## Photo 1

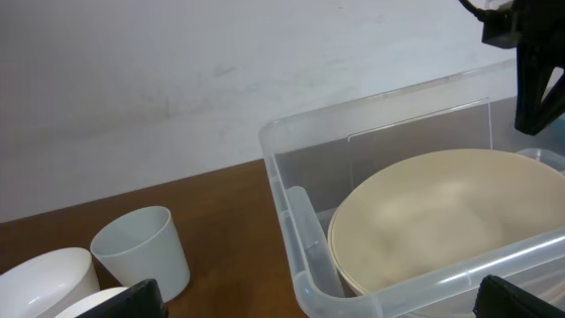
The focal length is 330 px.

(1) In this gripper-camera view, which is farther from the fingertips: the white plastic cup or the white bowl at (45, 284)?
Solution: white bowl
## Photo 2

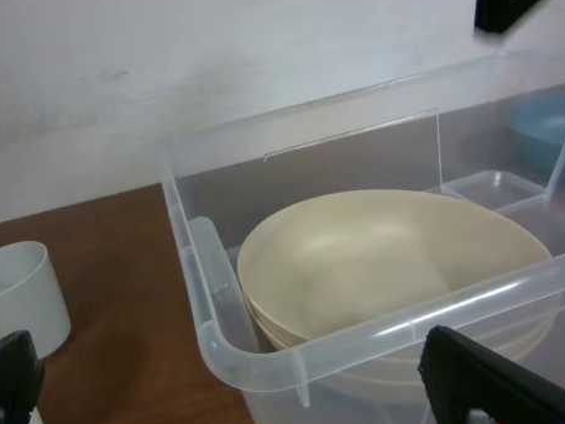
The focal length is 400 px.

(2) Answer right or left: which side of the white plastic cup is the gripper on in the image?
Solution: right
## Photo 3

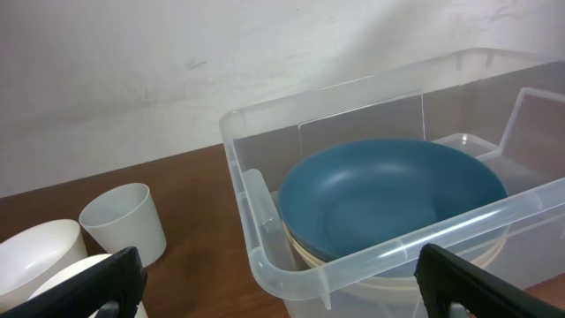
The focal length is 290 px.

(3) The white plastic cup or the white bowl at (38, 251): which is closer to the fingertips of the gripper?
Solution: white plastic cup
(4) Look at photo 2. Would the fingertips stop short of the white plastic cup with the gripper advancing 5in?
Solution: yes
